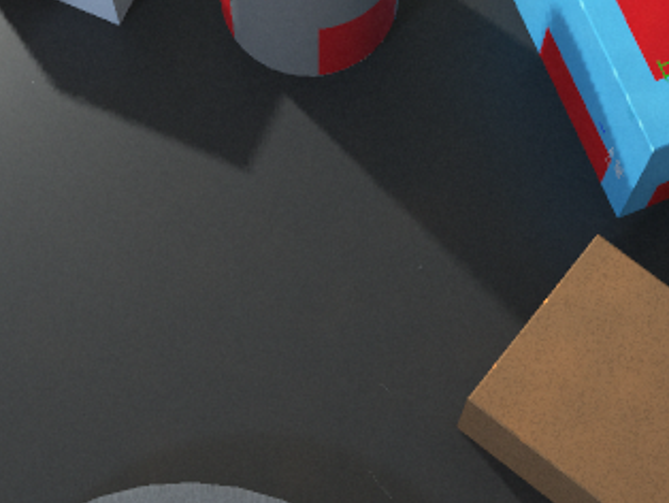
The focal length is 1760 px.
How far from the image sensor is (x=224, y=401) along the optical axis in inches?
27.18

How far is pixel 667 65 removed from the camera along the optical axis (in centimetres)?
64.2

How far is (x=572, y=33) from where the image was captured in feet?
2.21

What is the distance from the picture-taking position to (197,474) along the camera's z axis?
682mm

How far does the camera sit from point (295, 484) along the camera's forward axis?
68.1 cm
